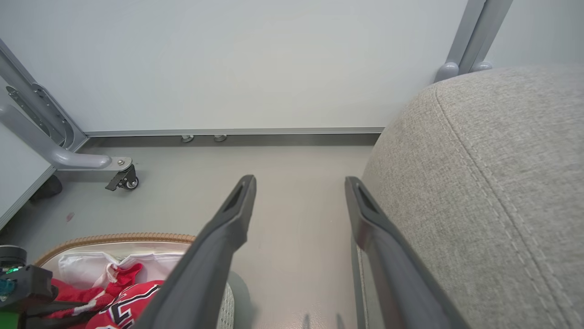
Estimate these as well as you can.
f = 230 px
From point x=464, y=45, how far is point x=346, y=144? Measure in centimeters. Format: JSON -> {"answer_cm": 32}
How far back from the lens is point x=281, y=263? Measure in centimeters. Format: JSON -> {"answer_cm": 42}
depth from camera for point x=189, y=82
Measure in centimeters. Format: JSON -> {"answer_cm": 50}
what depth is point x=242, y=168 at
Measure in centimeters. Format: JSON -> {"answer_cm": 59}
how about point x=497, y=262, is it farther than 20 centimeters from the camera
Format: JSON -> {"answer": false}
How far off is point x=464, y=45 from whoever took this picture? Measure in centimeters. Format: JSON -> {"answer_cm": 40}
